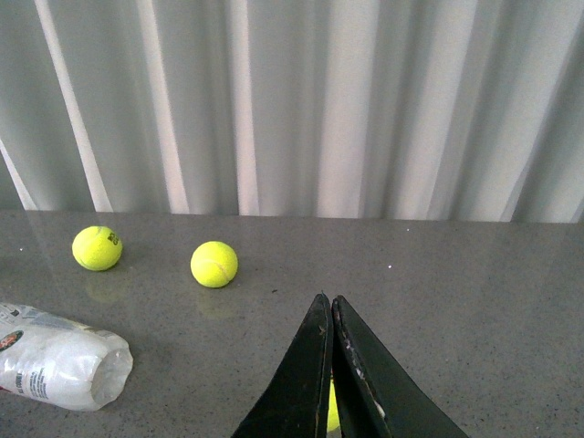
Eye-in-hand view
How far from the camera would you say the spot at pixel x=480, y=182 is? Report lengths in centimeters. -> About 71.2 cm
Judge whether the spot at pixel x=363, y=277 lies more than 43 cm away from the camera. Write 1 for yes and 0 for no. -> 1
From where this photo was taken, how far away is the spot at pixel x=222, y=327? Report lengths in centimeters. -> About 47.0 cm
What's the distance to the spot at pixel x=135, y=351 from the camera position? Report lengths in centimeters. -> About 43.3 cm
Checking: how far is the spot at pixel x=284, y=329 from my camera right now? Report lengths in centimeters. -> About 46.8 cm
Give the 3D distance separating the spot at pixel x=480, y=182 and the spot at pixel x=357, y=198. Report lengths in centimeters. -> About 24.4 cm
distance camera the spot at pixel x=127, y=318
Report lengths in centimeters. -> About 47.9 cm
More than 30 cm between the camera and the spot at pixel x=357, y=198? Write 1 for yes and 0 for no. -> 1
